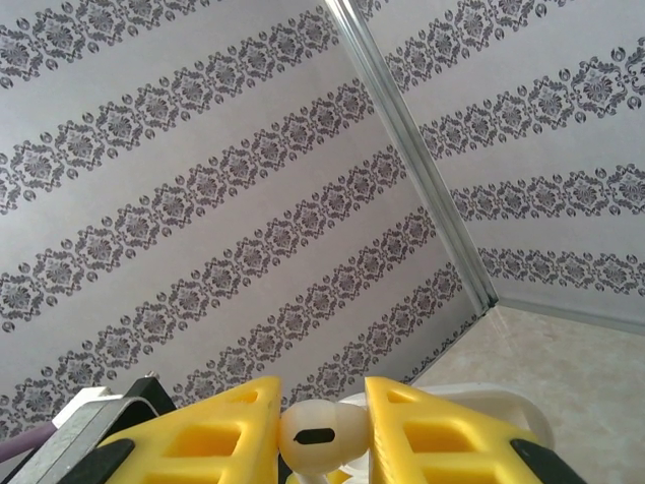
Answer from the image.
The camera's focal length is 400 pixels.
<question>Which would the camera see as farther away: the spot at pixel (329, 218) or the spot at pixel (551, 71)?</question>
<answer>The spot at pixel (329, 218).</answer>
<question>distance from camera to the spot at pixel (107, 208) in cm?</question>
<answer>57.5 cm.</answer>
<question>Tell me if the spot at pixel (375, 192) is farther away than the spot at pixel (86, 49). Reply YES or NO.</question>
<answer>YES.</answer>
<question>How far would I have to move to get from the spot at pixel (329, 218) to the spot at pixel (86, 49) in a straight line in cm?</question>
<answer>44.2 cm.</answer>
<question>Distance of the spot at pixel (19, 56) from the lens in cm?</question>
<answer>52.9 cm.</answer>
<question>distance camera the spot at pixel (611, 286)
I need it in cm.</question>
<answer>59.1 cm.</answer>
